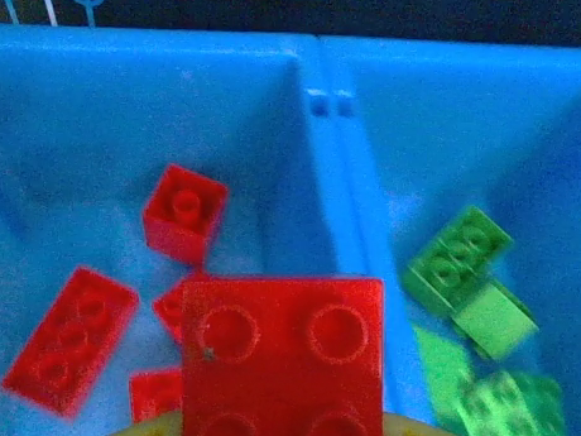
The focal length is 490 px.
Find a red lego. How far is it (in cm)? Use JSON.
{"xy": [54, 372], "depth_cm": 21.9}
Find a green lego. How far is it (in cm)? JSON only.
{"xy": [445, 274], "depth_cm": 27.3}
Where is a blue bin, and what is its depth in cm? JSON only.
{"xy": [557, 140], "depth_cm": 24.6}
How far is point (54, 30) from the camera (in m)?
0.186
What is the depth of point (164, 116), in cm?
22.6
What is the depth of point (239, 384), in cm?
7.2
